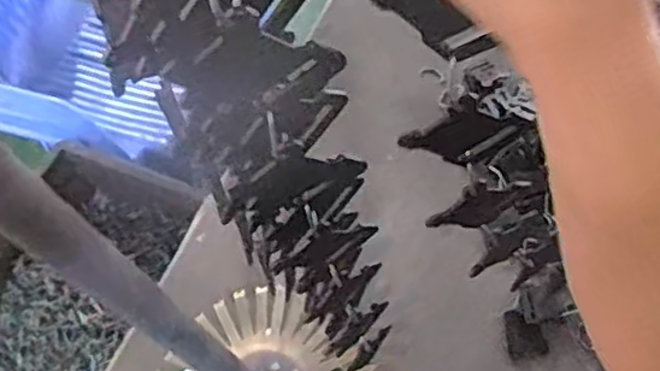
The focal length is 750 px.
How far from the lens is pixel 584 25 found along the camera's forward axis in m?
0.162

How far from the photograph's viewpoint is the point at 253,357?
0.745m

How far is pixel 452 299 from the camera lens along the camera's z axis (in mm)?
790

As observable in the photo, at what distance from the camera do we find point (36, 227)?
1.066 feet

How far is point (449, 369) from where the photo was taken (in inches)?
30.79
